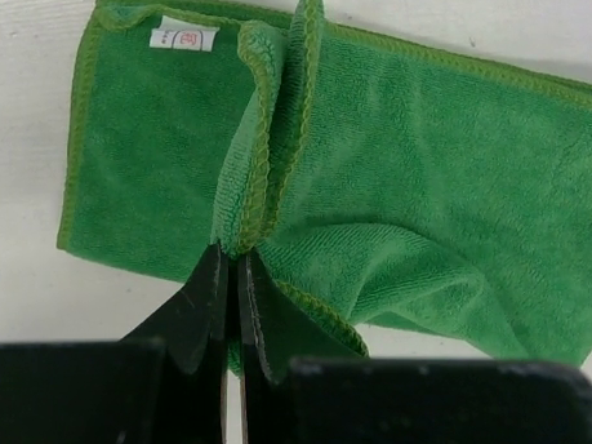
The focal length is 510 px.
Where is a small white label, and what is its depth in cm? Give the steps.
Position in the image: (174, 34)
Edges: (153, 31), (215, 36)
Apparent size = √((215 − 153)² + (36 − 31)²) = 62 px
Real size ≈ 2.7 cm
Distance from the camera = focal length × real size ÷ apparent size = 510 × 2.7 ÷ 62 = 22.2 cm
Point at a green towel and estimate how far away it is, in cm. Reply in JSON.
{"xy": [422, 189], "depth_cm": 25.0}
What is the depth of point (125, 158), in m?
0.248
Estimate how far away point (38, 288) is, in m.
0.287
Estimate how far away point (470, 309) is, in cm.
26.5
